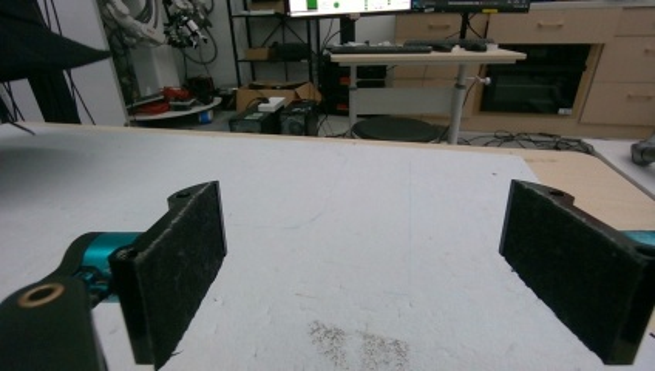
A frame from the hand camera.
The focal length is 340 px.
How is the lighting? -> Even indoor light, slightly dim
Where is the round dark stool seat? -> It is under the small desk in the background.
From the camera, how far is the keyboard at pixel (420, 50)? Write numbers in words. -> one hundred forty-nine centimetres
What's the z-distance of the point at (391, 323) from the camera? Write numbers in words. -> nineteen centimetres
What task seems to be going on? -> No clear task is under way; the open gripper is over an empty stretch of table.
